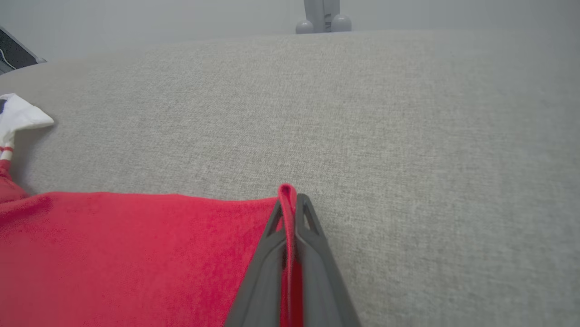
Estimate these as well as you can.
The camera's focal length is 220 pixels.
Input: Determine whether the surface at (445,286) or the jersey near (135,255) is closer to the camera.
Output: the surface at (445,286)
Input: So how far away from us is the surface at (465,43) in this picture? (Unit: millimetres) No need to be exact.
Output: approx. 161 mm
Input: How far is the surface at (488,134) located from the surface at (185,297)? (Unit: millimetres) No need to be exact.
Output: approx. 168 mm
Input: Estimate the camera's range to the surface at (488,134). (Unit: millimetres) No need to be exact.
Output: approx. 115 mm
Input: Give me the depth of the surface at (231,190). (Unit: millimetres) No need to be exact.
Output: approx. 124 mm
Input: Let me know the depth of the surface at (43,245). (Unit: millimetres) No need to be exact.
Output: approx. 120 mm
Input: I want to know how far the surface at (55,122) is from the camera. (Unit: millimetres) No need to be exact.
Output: approx. 201 mm
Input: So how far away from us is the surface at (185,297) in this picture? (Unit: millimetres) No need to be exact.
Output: approx. 95 mm
